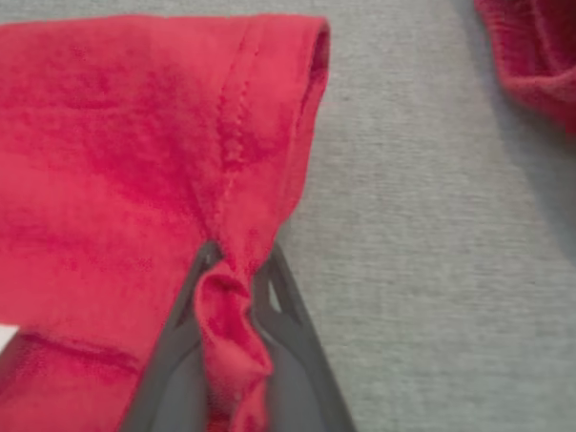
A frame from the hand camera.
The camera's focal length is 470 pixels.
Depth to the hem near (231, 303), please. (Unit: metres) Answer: 0.083
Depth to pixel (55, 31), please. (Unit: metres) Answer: 0.121
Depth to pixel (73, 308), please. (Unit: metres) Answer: 0.101
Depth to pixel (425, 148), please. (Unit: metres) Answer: 0.150
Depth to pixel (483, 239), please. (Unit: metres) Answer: 0.136
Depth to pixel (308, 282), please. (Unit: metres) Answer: 0.120
